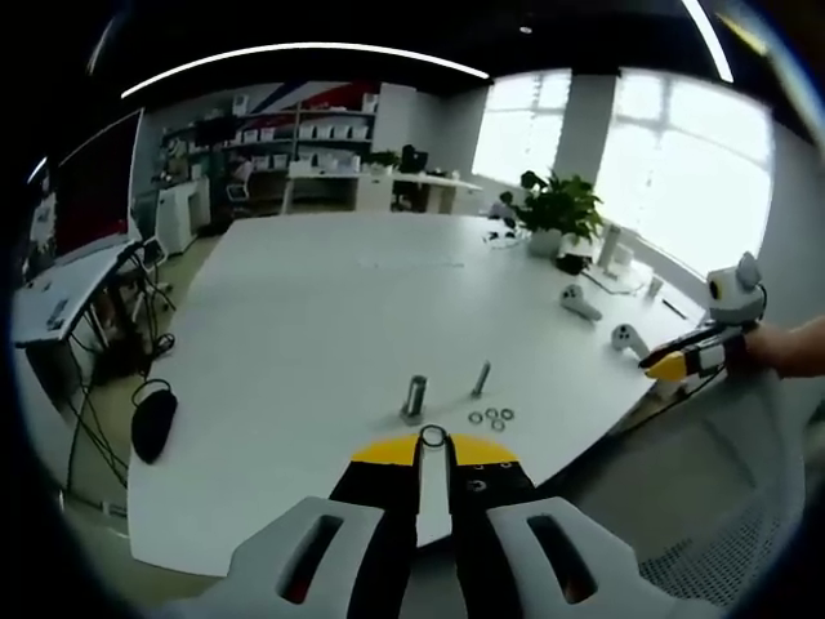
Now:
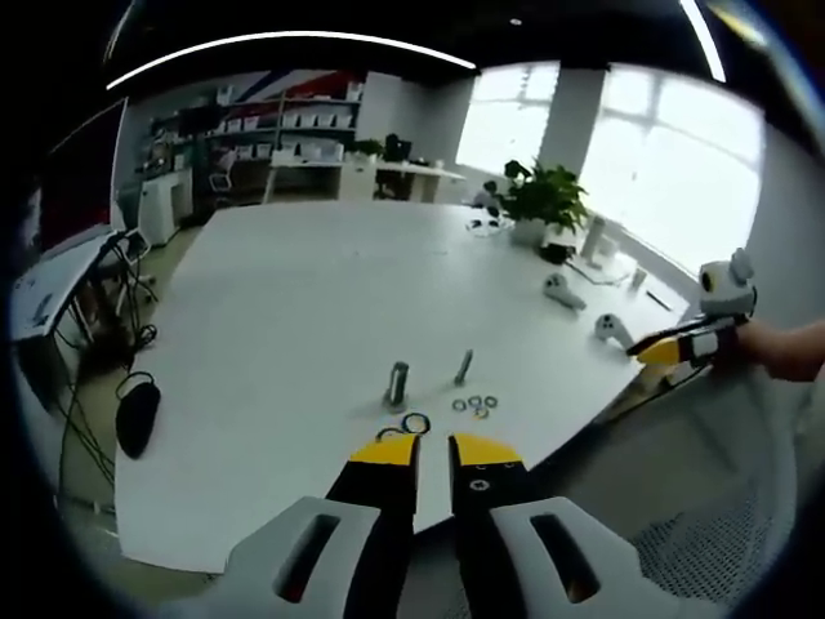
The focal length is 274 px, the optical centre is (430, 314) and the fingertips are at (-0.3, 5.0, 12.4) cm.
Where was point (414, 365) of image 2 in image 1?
[431, 378]
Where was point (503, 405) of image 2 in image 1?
[519, 417]
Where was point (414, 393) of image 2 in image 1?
[431, 406]
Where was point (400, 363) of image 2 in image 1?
[418, 376]
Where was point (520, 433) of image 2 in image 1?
[533, 446]
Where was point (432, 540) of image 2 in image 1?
[440, 551]
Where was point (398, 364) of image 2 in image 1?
[417, 378]
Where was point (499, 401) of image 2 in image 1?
[515, 414]
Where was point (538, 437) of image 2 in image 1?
[552, 451]
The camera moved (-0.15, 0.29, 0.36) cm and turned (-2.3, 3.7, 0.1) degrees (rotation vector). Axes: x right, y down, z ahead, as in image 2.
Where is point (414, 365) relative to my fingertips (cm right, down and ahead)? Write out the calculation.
Same point in image 1: (431, 378)
Lens distortion: small
Corrected for the turn = (431, 378) rotated by (2.3, -3.7, -0.1) degrees = (413, 367)
Shift in y = 367 - 365 = 2 px, too small to triangulate
Estimated depth ≈ 38.8 cm
Right of the camera ≈ -2.4 cm
Down from the camera ≈ 7.3 cm
Offset = (right, down, depth) - fingertips = (-2.4, 7.3, 38.8) - (-0.3, 5.0, 12.4) = (-2.1, 2.3, 26.4) cm
Would closing now pinch that exact spot? no
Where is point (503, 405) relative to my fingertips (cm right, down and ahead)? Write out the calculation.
Same point in image 1: (519, 417)
Lens distortion: small
Corrected for the turn = (519, 417) rotated by (2.3, -3.7, -0.1) degrees = (499, 403)
Shift in x = 499 - 503 = -4 px, too small to triangulate
Estimated depth ≈ 35.6 cm
Right of the camera ≈ 10.1 cm
Down from the camera ≈ 12.6 cm
Offset = (right, down, depth) - fingertips = (10.1, 12.6, 35.6) - (-0.3, 5.0, 12.4) = (10.4, 7.6, 23.2) cm
Would closing now pinch that exact spot? no
